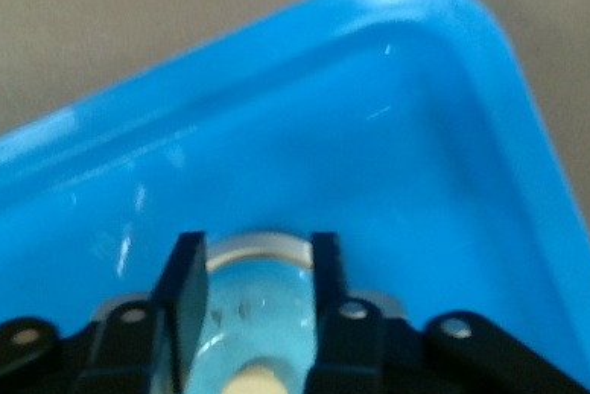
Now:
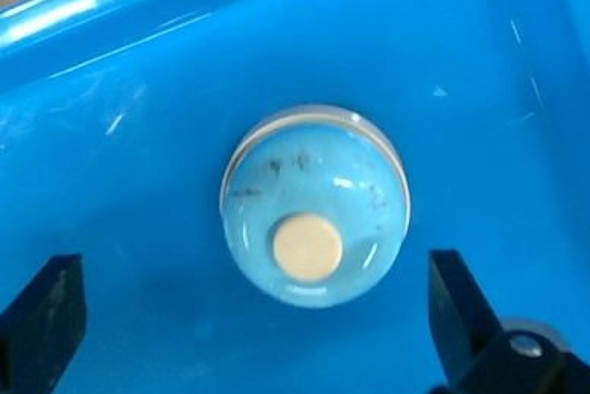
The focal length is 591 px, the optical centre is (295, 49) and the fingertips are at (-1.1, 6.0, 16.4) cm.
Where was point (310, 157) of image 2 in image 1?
[251, 304]
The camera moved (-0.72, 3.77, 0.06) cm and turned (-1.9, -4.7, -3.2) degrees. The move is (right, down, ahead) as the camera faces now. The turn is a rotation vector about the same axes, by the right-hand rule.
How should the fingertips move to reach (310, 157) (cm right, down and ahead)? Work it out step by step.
Match in image 1: (251, 304)
Lens distortion: small
Without the rotation = (251, 304) rotated by (1.9, 4.7, 3.2) degrees = (286, 279)
Disparity in y = 279 − 157 = 122 px
Pixels from centre = 279 − 49 = 230 px
Depth = (focal length × move down − pixels from centre × move ahead) / disparity = (591 × 3.77 − 230 × 0.06) / 122 = (2228.07 − 13.8) / 122 = 2214.27 / 122 = 18.1 cm
Right of the camera = (x − centre x) × depth / focal length = (310 − 295) × 18.1 / 591 = 0.5 cm
Down from the camera = (y − centre y) × depth / focal length = (157 − 49) × 18.1 / 591 = 3.3 cm
From the fingertips = (right, down, depth) − fingertips = (0.5, 3.3, 18.1) − (-1.1, 6.0, 16.4) = (1.6, -2.7, 1.7) cm
Would the fingertips close on that exact spot? no
